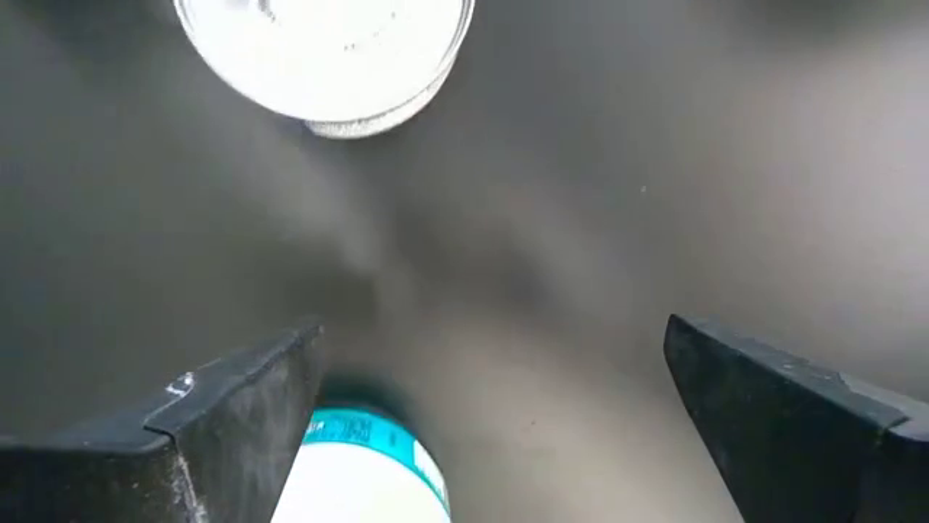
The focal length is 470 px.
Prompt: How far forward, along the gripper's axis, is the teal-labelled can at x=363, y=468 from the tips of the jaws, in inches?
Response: 0.6 in

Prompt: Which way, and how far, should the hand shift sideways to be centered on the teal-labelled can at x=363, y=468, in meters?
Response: 0.041 m to the left

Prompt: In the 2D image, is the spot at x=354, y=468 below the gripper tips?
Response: yes

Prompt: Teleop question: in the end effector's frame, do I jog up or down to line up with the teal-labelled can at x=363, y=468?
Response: down

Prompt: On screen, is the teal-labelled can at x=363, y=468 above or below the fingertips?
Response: below

